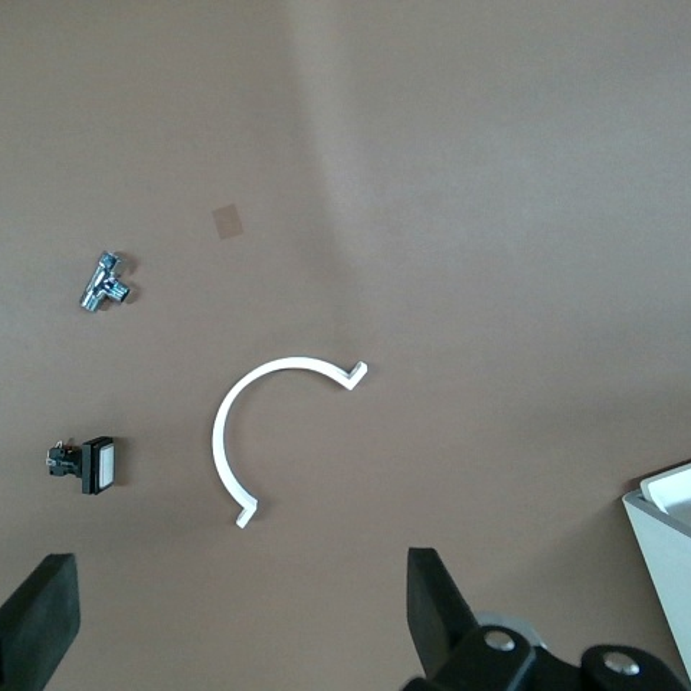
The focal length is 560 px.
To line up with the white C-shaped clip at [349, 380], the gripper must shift right.
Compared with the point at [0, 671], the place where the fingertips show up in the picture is higher.
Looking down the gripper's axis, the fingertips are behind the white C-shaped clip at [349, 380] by 374 millimeters.
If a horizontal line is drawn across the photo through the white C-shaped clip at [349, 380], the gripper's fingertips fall below it.
